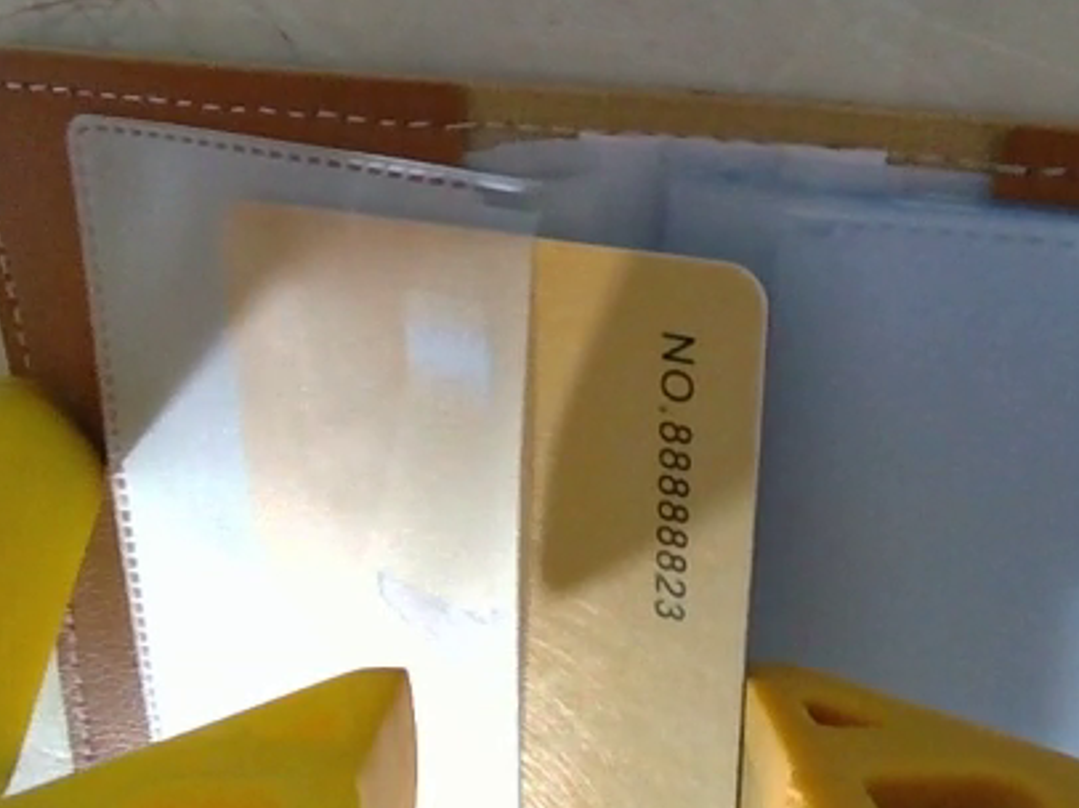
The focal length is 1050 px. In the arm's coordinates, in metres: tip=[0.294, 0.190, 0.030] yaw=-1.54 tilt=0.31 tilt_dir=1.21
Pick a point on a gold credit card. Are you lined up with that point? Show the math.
Gold credit card: pixel (644, 540)
Spot straight below the gripper: (594, 659)
Error right in the picture ≈ 0.004 m
Error up in the picture ≈ 0.014 m
Picture right, in the arm's axes = (cos(yaw), sin(yaw)) = (cos(-1.54), sin(-1.54)) = (0.031, -1.000)
Picture up, in the arm's axes = (-sin(yaw), cos(yaw)) = (1.000, 0.031)
Move = error right * picture right + error up * picture up = 0.004 * (0.031, -1.000) + 0.014 * (1.000, 0.031) = (0.014, -0.004) m
Target = tip + move = (0.294, 0.190) + (0.014, -0.004) = (0.308, 0.186) m
Length of the move = sqrt(0.014^2 + (-0.004)^2) = 0.015 m
Lined up (within 0.02 m)? 0.015 < 0.02, so yes
